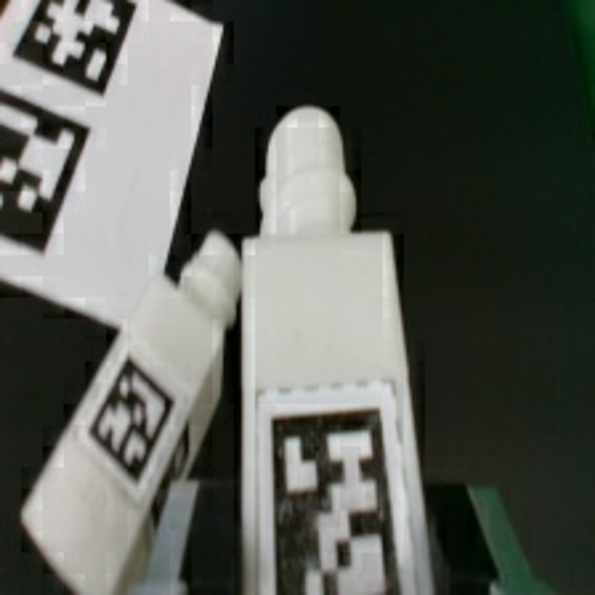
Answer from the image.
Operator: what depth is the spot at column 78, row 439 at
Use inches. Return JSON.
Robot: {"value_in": 5.2}
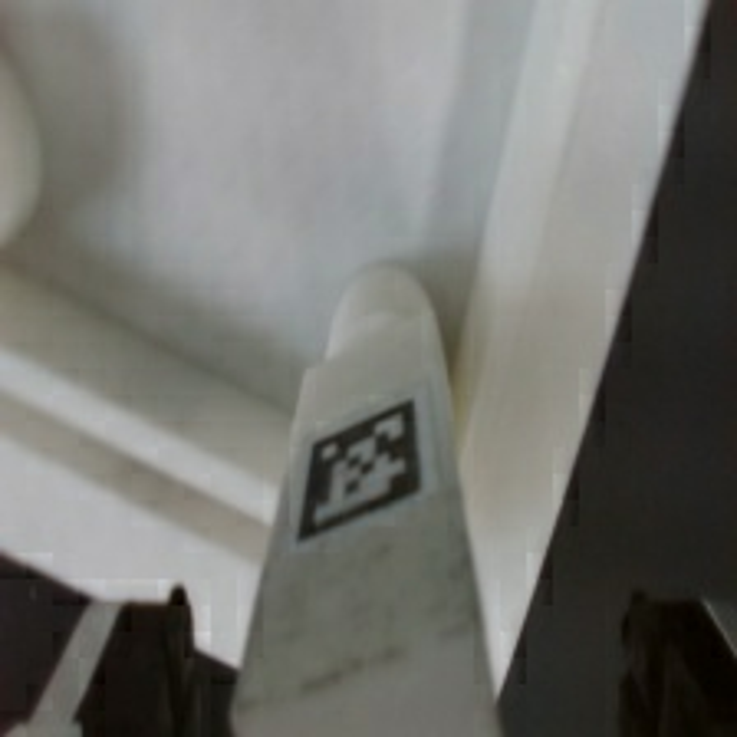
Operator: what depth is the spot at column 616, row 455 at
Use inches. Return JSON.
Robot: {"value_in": 6.3}
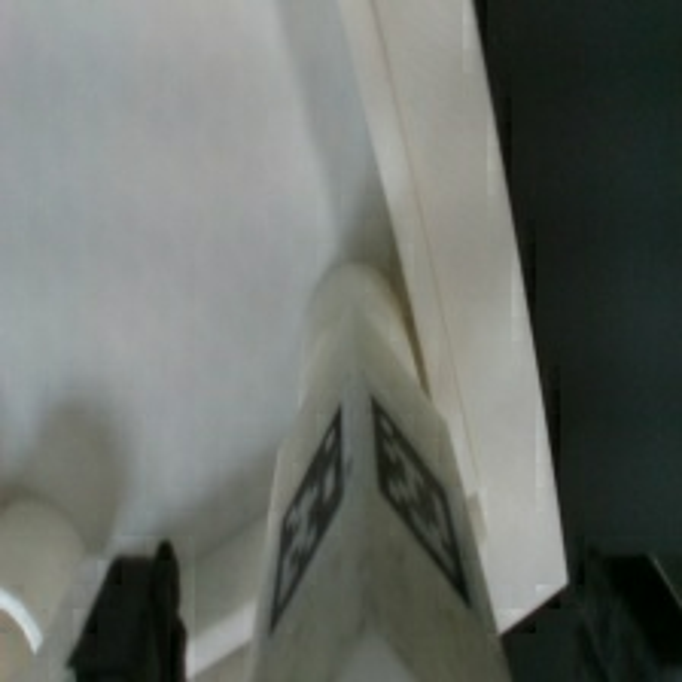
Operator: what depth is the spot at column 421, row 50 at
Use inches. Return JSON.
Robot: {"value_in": 4.3}
